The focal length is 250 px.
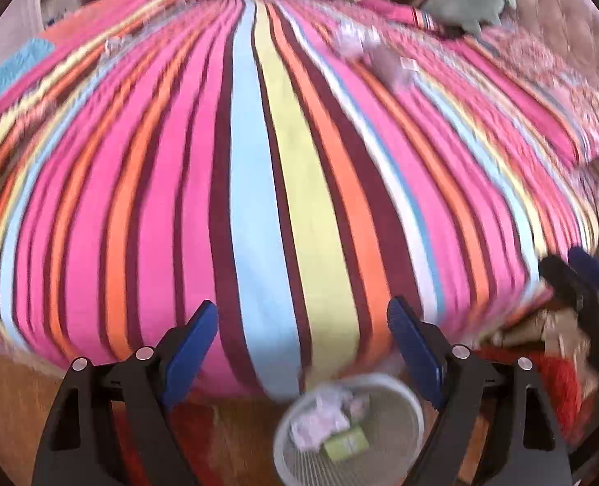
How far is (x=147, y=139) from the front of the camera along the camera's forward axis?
0.620ft

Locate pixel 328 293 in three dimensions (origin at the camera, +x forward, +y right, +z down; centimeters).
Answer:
(15.0, 1.7, 3.1)

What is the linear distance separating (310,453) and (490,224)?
20.15 inches

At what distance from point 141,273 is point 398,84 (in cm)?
34.6

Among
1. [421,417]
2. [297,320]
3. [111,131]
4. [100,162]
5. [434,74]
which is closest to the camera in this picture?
[297,320]

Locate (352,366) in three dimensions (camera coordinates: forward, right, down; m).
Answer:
(0.170, 0.040, 0.093)

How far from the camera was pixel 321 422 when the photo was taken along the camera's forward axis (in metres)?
0.398

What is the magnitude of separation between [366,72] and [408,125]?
13.4cm

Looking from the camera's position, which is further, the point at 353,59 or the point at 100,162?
the point at 353,59

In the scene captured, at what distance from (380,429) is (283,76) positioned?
64.1 cm

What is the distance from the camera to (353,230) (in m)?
0.166

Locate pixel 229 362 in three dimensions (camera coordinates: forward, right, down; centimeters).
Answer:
(14.1, -4.4, 7.6)

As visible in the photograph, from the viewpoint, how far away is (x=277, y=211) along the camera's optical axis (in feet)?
0.545

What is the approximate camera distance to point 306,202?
171mm

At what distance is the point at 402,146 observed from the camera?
215 millimetres

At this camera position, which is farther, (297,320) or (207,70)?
(207,70)

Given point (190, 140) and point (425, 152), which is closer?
point (190, 140)

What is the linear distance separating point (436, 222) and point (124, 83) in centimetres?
43.3

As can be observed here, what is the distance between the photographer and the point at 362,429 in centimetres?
43.5

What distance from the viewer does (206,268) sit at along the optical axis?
14.7 cm

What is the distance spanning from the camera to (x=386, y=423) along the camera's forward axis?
38.8 centimetres

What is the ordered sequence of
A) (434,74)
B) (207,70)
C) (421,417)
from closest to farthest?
(207,70) < (421,417) < (434,74)
